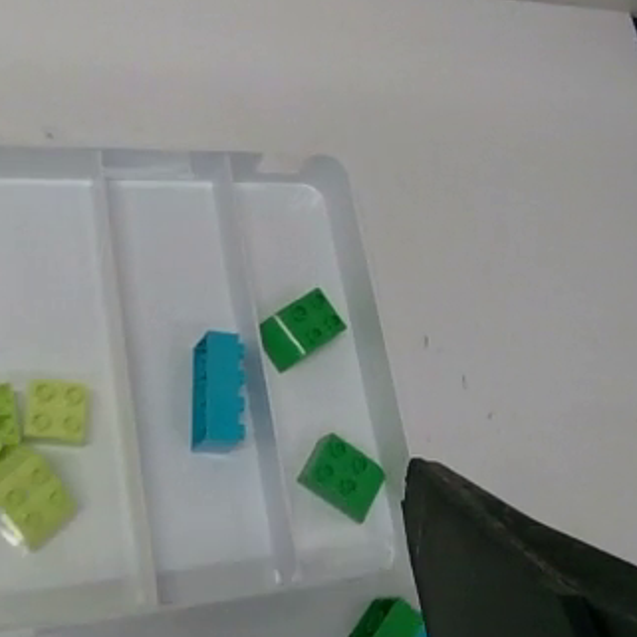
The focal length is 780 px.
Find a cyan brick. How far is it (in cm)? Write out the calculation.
Pixel: (221, 387)
Endpoints: (218, 332), (218, 453)
Size in the image = 453 − 332 = 121 px
Actual size ≈ 6.8 cm
Distance from the camera = focal length × actual size ÷ size in the image = 780 × 6.8 ÷ 121 = 43.8 cm
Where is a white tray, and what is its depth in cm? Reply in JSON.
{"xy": [368, 364], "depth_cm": 49.5}
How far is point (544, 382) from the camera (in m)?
0.543
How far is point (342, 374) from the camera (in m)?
0.496
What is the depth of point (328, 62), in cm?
57.2
